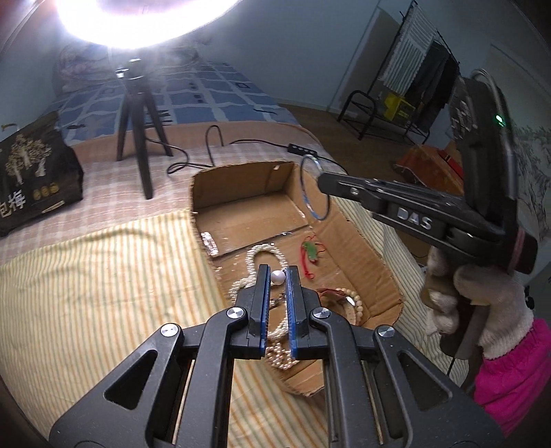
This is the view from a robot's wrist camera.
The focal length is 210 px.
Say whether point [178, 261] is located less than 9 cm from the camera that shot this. no
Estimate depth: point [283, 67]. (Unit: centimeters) 140.4
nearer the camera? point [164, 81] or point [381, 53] point [164, 81]
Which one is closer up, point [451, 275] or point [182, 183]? point [451, 275]
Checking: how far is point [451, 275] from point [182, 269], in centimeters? 25.9
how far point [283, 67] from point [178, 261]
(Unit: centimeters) 173.2
